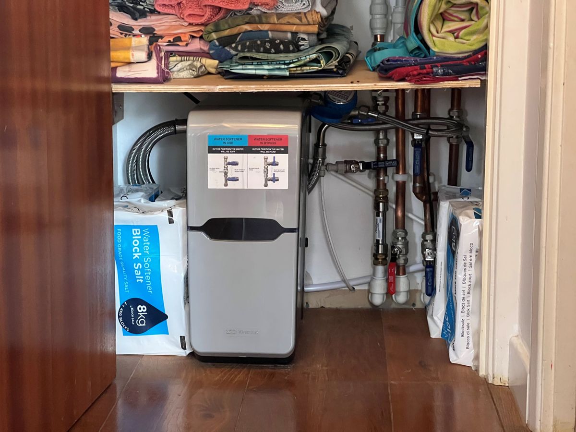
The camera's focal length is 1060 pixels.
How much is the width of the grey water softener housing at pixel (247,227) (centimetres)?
21.8 cm

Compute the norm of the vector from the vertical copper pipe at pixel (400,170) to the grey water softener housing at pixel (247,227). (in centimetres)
43.5 cm

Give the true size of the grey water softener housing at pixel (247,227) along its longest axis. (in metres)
0.502 m

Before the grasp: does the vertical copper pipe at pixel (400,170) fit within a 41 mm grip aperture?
yes

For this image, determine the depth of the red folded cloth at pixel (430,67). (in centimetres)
195.3 cm

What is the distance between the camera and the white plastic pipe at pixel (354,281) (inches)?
94.3 in

